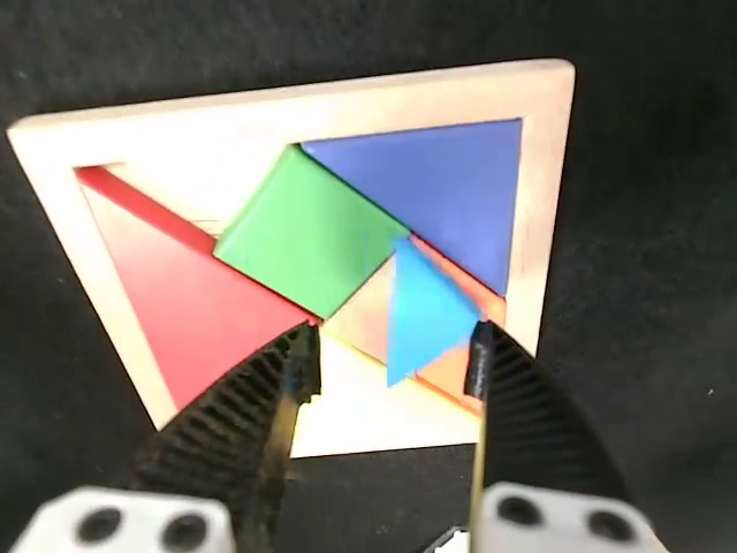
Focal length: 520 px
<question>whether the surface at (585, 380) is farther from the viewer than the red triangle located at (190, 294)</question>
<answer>yes</answer>
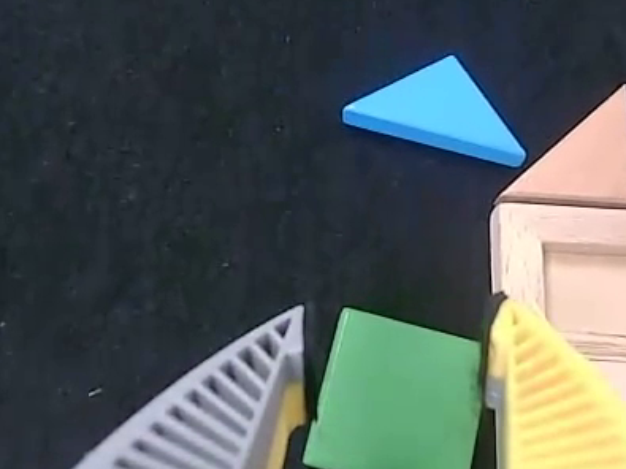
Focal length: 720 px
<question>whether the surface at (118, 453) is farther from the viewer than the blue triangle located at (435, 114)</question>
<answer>no</answer>
